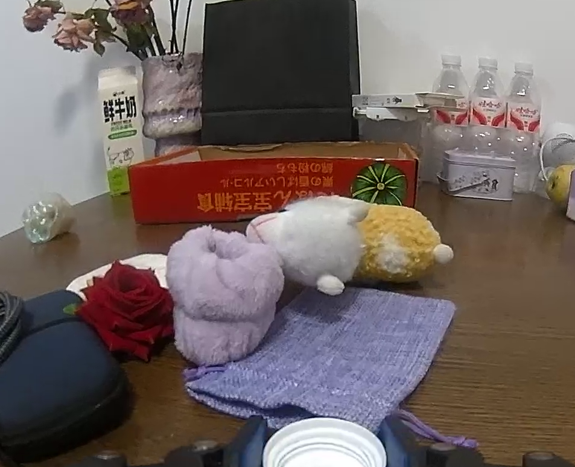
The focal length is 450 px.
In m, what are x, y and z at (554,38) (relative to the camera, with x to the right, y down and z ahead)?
(0.448, -0.368, 0.635)

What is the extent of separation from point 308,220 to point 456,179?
0.46 m

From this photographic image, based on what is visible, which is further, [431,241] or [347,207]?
[431,241]

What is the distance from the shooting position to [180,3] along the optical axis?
804mm

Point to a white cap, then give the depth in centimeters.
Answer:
(323, 464), 12.0 centimeters

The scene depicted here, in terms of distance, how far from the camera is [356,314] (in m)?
0.25

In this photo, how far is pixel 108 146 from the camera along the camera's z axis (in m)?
0.74

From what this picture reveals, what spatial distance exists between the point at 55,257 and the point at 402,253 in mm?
351

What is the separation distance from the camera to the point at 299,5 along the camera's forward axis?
650 millimetres

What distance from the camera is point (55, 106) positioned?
0.96 meters

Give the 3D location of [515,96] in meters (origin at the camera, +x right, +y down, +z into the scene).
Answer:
(0.370, -0.247, 0.661)

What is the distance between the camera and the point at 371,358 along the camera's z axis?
0.21m

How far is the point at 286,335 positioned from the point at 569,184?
1.542ft

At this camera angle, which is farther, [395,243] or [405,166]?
[405,166]

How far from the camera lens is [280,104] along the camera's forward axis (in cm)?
70.1

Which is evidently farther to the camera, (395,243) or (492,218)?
(492,218)

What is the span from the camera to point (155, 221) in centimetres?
51.9

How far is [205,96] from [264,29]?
0.15 m
